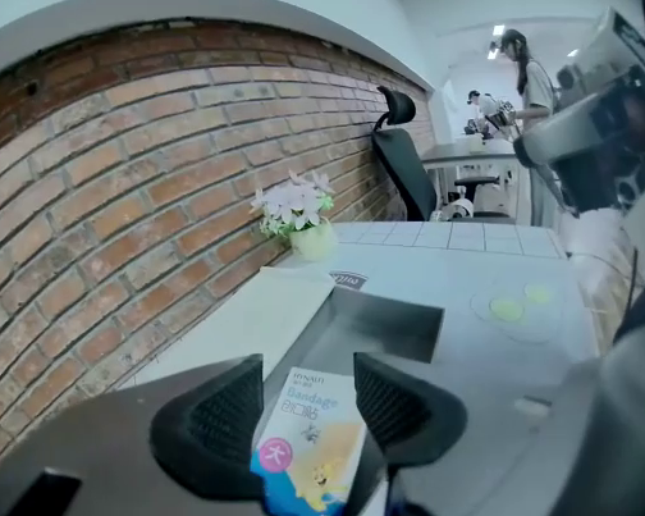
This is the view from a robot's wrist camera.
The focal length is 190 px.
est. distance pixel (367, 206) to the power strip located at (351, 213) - not in the image
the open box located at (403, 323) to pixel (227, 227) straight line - 40 cm
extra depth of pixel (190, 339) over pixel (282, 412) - 6 cm
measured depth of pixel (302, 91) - 53 cm
